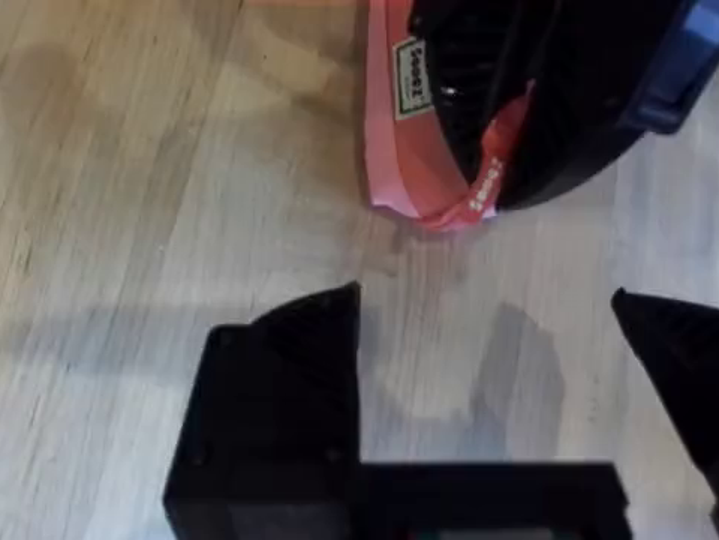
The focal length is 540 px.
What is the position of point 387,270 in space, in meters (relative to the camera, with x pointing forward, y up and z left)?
(0.278, 0.000, -0.014)

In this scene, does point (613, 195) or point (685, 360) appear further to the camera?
point (613, 195)

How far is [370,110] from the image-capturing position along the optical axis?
256mm

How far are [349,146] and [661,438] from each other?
0.760ft

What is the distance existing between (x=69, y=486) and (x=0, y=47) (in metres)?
0.20

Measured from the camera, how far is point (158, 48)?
10.73 inches

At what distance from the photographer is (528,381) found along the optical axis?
0.28 metres

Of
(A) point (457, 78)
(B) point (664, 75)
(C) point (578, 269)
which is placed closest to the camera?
(B) point (664, 75)

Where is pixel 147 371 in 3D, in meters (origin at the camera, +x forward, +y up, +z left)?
(0.245, -0.045, 0.095)

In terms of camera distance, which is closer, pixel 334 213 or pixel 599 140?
pixel 599 140

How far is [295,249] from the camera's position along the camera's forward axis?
0.885 ft

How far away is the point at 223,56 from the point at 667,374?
24.4 cm

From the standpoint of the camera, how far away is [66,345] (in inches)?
9.44

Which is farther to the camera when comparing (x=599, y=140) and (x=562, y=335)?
(x=562, y=335)

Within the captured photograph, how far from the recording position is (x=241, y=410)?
0.411ft

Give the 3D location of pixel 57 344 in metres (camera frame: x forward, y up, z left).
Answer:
(0.239, -0.032, 0.132)

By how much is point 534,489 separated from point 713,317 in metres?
0.12

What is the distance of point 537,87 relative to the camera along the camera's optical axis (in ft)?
0.57

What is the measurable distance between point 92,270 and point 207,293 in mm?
51

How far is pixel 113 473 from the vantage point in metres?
0.23

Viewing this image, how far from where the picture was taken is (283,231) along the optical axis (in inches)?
10.63

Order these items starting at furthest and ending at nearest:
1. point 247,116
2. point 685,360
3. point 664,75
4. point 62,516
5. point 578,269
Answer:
point 578,269 → point 247,116 → point 62,516 → point 685,360 → point 664,75

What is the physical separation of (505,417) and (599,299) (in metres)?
0.09
